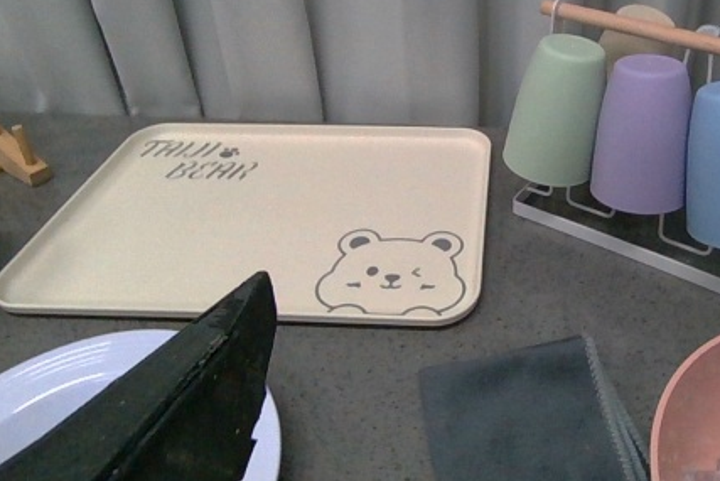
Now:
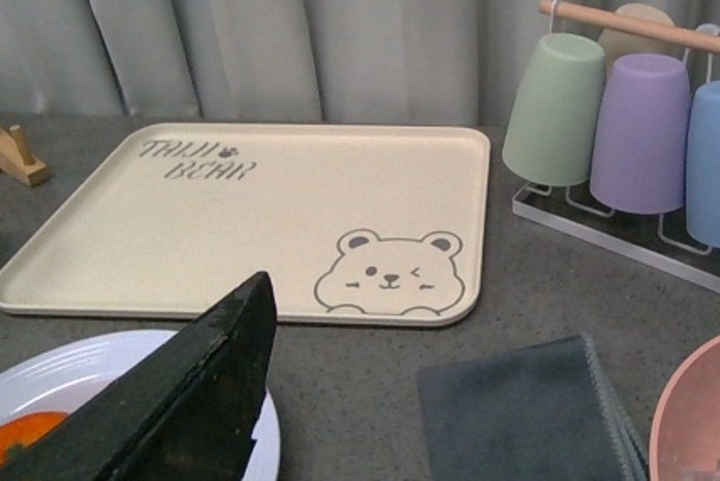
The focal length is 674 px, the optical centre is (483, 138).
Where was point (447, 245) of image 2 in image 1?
[448, 245]
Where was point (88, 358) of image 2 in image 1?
[90, 358]
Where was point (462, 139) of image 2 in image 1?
[463, 139]
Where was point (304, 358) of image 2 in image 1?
[305, 358]
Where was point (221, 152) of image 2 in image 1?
[222, 152]
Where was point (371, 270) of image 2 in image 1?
[372, 270]
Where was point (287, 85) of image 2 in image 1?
[288, 85]
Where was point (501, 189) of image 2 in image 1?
[502, 190]
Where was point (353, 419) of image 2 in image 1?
[354, 418]
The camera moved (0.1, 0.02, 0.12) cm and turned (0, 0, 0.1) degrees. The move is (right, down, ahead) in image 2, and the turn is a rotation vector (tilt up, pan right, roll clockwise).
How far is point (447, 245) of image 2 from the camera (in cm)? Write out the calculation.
In image 1: (448, 245)
Lens distortion: small
With the camera's turn undone = (448, 245) rotated by (0, 0, -0.1) degrees = (448, 245)
Disparity in x = 448 - 447 = 1 px, too small to triangulate
Depth ~ 56.8 cm
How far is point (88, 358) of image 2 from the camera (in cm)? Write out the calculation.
In image 1: (90, 358)
Lens distortion: small
With the camera's turn undone = (90, 358) rotated by (0, 0, -0.1) degrees = (90, 359)
Disparity in x = 90 - 88 = 2 px, too small to triangulate
Depth ~ 43.3 cm
